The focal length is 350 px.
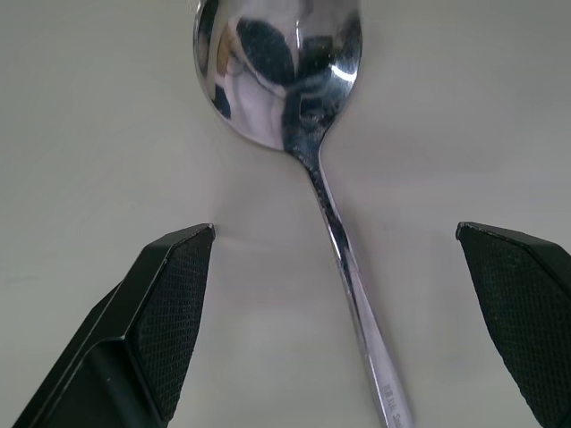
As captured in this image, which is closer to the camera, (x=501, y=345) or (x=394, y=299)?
(x=501, y=345)

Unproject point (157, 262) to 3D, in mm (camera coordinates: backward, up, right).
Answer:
(-69, -10, -25)

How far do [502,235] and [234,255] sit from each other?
73mm

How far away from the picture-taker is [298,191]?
4.41 inches

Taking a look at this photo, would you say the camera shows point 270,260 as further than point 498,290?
Yes

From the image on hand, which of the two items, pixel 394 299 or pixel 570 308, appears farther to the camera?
pixel 394 299

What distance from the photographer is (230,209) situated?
0.110 meters

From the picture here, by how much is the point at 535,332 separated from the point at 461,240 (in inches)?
1.39

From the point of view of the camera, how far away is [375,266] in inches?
4.59

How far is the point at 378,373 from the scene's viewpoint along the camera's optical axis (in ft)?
0.370

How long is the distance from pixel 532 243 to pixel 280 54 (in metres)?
0.078

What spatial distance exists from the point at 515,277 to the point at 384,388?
5.9cm

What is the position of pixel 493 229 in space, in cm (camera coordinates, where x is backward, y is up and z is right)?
(-9.0, -0.4, 5.3)

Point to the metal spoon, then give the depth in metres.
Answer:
(299,85), 0.103 metres

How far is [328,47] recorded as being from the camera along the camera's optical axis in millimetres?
102

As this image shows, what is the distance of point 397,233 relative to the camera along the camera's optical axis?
11.8 cm

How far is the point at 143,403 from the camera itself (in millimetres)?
62

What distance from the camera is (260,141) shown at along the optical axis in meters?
0.106
